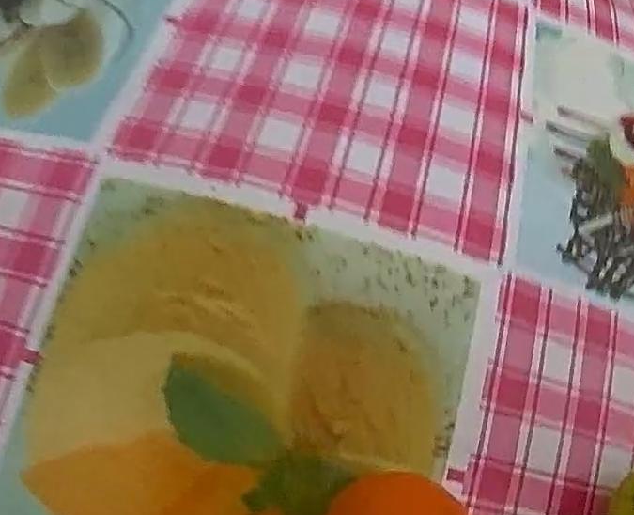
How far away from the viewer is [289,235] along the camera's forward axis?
164mm

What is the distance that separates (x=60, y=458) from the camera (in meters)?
0.132

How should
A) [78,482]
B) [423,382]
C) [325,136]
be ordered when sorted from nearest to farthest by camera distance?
[78,482] < [423,382] < [325,136]

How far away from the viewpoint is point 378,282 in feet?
0.530

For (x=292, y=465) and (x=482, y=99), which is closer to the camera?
(x=292, y=465)

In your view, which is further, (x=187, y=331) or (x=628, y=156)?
(x=628, y=156)

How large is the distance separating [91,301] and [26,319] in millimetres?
20

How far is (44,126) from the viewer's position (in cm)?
17.0

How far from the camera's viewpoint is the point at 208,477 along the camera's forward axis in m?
0.135

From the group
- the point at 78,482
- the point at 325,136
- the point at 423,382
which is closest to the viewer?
the point at 78,482

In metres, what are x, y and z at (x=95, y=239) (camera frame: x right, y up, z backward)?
(-0.063, 0.007, -0.157)

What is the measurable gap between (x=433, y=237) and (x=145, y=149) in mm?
90

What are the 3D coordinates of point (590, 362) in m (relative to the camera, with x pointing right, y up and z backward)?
(0.084, -0.029, -0.161)

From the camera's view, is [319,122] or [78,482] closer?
[78,482]

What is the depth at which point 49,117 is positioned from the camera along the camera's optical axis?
17.2 cm

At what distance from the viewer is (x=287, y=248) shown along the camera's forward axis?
0.162m

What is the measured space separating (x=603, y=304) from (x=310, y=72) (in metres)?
0.122

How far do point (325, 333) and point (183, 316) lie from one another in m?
0.038

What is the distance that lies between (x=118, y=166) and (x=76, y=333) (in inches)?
2.05

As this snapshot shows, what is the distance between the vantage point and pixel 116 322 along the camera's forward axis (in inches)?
5.83

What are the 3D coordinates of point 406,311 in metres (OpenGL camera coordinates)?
(0.025, -0.015, -0.159)

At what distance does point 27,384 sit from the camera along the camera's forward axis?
13.8 centimetres
